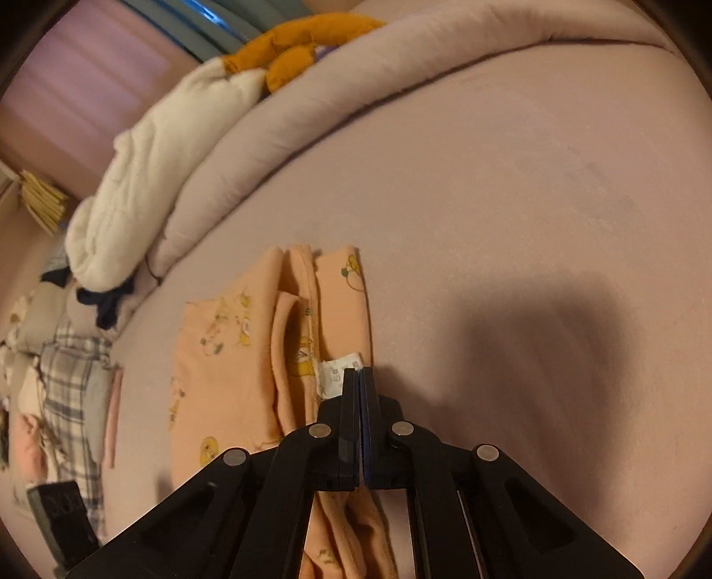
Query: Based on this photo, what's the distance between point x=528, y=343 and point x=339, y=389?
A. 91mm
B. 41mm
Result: A.
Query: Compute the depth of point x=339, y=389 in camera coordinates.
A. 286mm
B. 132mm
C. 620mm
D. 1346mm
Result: B.
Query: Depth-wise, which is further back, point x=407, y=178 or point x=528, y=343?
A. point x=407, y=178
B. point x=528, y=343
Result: A.
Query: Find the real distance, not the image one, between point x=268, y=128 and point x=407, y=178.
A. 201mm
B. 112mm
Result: A.
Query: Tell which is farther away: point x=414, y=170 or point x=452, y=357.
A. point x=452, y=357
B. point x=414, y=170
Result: B.
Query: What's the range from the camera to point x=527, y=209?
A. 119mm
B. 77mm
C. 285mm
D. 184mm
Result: A.
